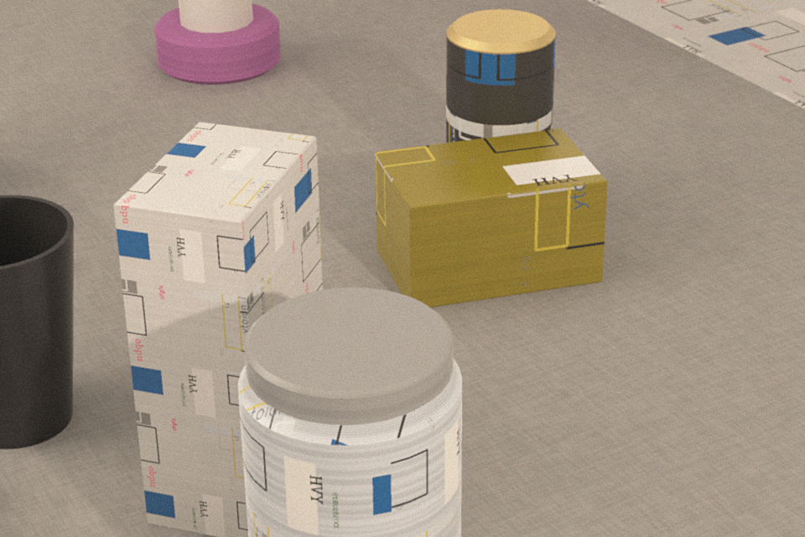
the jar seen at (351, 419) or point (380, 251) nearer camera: the jar seen at (351, 419)
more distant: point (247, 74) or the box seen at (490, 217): point (247, 74)
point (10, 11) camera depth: 138.9 centimeters
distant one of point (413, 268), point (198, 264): point (413, 268)
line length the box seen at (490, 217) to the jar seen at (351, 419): 34.7 centimeters
